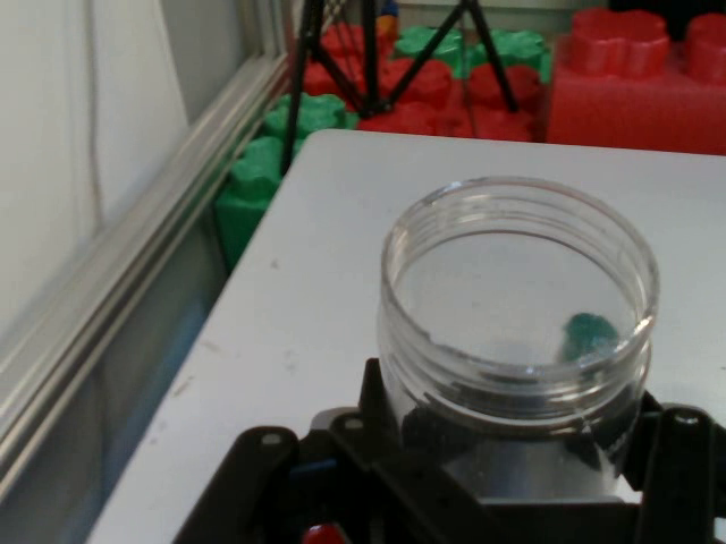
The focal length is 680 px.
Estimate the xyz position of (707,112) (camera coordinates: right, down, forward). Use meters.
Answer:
(0.432, -0.200, 0.870)

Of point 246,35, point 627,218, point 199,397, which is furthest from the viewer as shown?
point 246,35

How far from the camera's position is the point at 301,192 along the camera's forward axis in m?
0.83

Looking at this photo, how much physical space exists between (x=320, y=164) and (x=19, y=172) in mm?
344

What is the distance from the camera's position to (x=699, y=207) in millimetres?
770

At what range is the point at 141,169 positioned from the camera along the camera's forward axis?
2.994ft

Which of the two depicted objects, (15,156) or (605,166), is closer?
(15,156)

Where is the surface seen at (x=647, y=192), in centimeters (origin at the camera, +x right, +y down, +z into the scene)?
(32.7, -9.2, 79.7)

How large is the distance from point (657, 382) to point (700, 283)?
146 millimetres

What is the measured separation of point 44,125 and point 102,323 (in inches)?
8.60

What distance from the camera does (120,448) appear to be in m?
0.98

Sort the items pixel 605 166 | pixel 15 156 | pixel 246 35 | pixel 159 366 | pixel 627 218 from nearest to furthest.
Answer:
pixel 15 156 < pixel 627 218 < pixel 605 166 < pixel 159 366 < pixel 246 35

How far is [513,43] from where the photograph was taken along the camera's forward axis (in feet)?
4.11

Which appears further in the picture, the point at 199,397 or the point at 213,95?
the point at 213,95

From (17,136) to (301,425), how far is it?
1.353 feet

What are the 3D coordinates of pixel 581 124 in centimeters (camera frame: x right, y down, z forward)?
(28.8, -19.6, 91.2)

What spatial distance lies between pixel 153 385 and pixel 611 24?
0.82 m

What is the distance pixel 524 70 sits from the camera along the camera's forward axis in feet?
3.85

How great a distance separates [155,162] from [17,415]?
43.3cm

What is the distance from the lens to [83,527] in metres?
0.91

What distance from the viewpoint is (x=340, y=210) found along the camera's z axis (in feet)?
2.62

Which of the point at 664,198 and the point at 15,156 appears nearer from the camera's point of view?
the point at 15,156

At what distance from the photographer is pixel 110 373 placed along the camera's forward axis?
3.025ft
